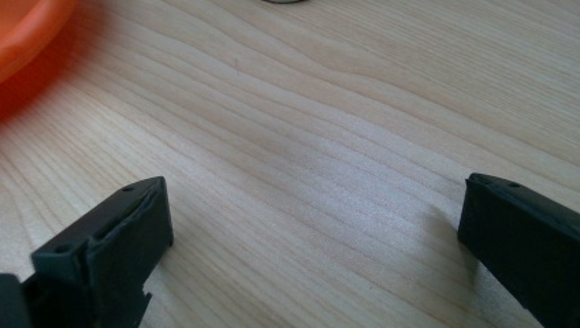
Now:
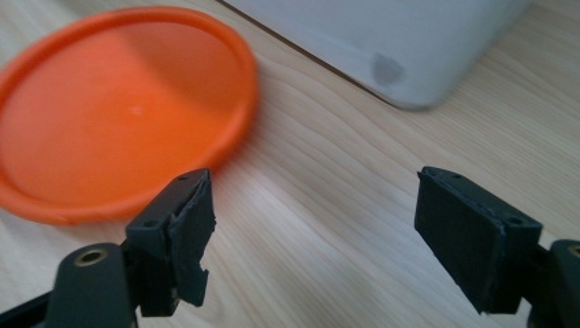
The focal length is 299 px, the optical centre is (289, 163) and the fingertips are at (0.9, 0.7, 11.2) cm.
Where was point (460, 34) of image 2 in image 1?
out of view
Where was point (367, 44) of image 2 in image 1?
out of view
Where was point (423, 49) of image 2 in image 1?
out of view
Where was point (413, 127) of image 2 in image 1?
[291, 20]
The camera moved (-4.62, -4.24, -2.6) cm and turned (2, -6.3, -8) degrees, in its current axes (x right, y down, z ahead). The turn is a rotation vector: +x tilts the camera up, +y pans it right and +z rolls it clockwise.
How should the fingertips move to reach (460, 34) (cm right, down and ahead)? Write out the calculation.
In image 1: out of view, so can't triangulate
Estimated depth ≈ 12.8 cm
Right of the camera = (x - centre x) × depth / focal length = (460 - 289) × 12.8 / 299 = 7.3 cm
Down from the camera = (y - centre y) × depth / focal length = (34 - 163) × 12.8 / 299 = -5.5 cm
Offset = (right, down, depth) - fingertips = (7.3, -5.5, 12.8) - (0.9, 0.7, 11.2) = (6.4, -6.2, 1.6) cm
Between the fingers? no
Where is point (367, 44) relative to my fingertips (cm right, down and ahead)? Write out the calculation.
In image 1: out of view, so can't triangulate
Estimated depth ≈ 15.8 cm
Right of the camera = (x - centre x) × depth / focal length = (367 - 289) × 15.8 / 299 = 4.1 cm
Down from the camera = (y - centre y) × depth / focal length = (44 - 163) × 15.8 / 299 = -6.3 cm
Offset = (right, down, depth) - fingertips = (4.1, -6.3, 15.8) - (0.9, 0.7, 11.2) = (3.2, -7.0, 4.6) cm
Between the fingers? no
